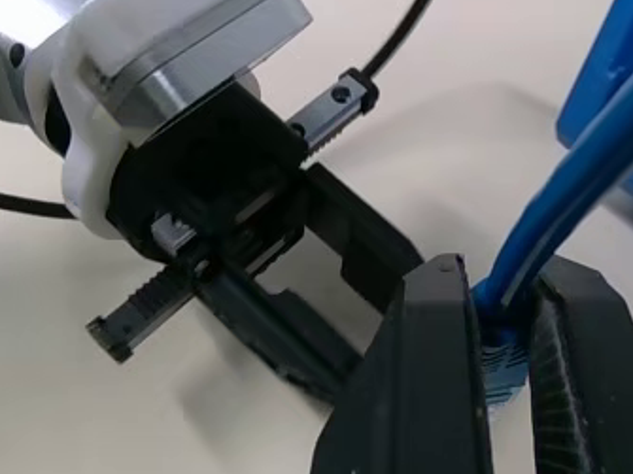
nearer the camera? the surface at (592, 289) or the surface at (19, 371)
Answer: the surface at (592, 289)
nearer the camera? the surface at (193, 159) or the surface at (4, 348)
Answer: the surface at (193, 159)
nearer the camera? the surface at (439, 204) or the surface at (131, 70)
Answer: the surface at (131, 70)
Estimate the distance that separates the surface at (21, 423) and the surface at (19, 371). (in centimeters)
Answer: about 2.4 centimeters
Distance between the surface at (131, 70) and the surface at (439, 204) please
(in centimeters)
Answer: about 13.3 centimeters
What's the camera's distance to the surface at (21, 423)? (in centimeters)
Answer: about 26.1 centimeters
